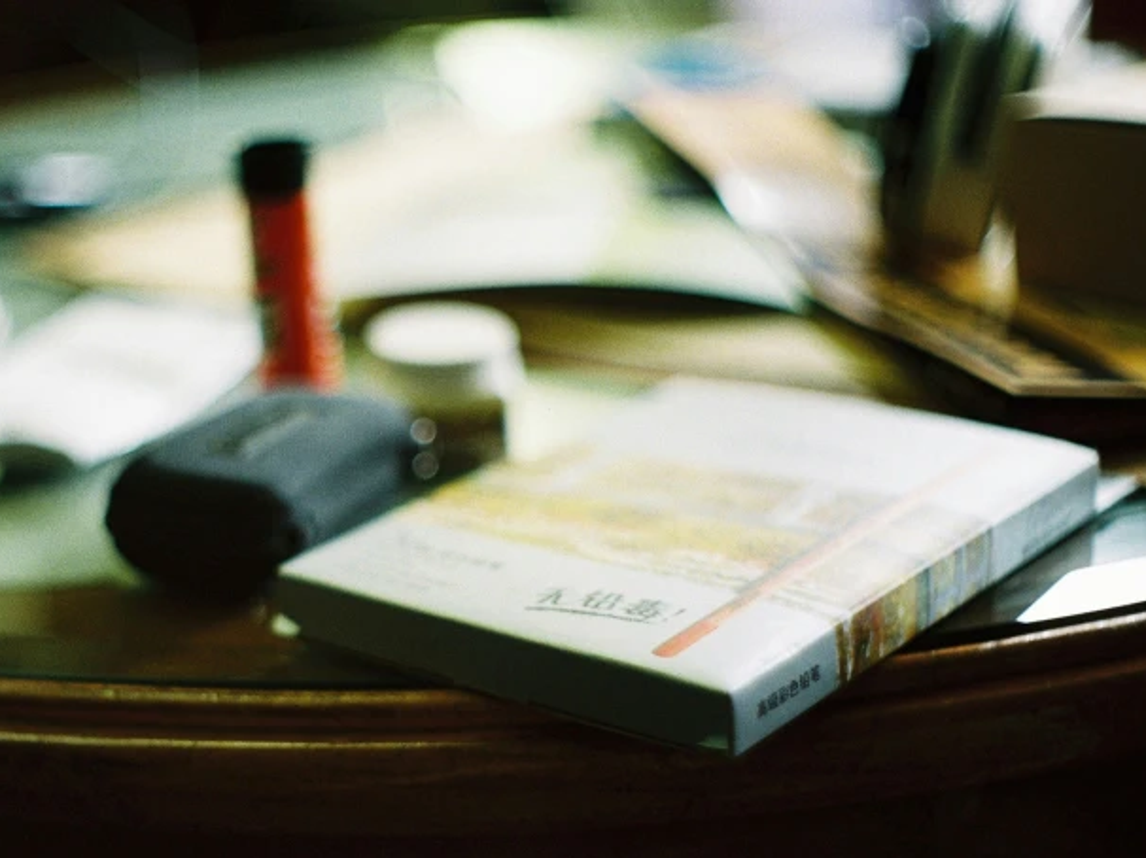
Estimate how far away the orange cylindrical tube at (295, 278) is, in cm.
79.0
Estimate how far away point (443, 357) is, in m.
0.75
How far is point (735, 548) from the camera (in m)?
0.53
